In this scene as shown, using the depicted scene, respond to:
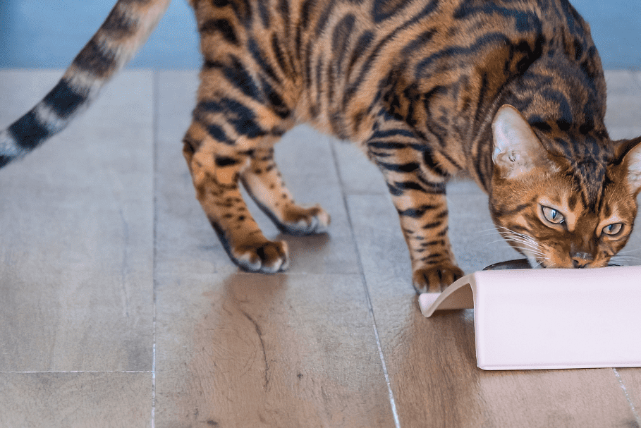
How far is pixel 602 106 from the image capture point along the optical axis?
221 cm

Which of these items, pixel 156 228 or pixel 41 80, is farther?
pixel 41 80

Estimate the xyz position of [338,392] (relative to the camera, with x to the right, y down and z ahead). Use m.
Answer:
(0.03, 0.29, 2.03)

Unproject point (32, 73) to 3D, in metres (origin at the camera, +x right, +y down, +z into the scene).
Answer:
(-0.81, -0.40, 3.53)

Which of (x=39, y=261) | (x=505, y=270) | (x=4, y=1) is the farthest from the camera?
(x=4, y=1)

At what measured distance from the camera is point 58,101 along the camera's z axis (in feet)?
8.00

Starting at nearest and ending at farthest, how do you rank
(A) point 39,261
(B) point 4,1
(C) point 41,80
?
(A) point 39,261 → (C) point 41,80 → (B) point 4,1

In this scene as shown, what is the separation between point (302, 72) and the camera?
2416 millimetres

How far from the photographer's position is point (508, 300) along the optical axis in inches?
79.6

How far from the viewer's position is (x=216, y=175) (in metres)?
2.49

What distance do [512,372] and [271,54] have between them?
780 millimetres

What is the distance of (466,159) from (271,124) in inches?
17.0

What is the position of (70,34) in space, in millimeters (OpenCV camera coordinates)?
(-774, -557, 3849)

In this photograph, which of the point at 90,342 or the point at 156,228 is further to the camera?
the point at 156,228

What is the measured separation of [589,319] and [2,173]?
4.83 feet

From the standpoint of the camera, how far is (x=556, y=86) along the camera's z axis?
2.14m

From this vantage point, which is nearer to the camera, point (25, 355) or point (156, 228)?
point (25, 355)

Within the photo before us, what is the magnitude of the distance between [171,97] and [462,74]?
137 cm

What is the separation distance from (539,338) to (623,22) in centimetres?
223

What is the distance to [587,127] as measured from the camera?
83.6 inches

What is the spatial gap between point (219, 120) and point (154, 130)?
78 centimetres

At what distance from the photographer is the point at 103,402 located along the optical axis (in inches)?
78.8

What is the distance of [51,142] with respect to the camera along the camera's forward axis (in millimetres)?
3074
